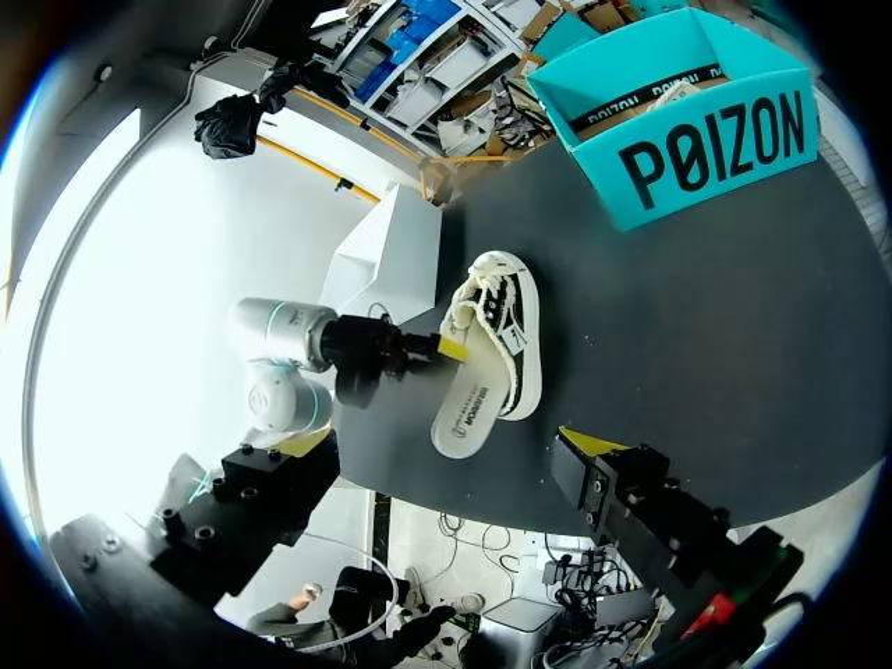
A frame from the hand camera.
- Is the insole too wide for the robot's fingers, which open to 10 cm?
- no
- If the robot picked up the shoe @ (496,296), which horizontal direction would it need to carry it to reach the teal shoebox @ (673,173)?
- right
- Please say whether the teal shoebox appears left or right of the insole in the photo.
- right
- Within the camera frame, is the insole situated up or down from the teal shoebox?
- down
